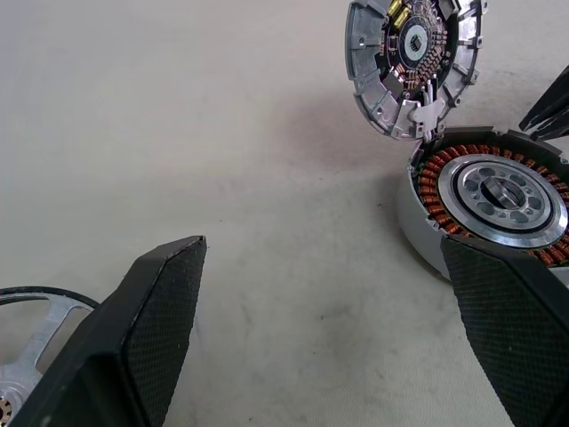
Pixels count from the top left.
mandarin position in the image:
no mandarin in view
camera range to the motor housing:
173 millimeters
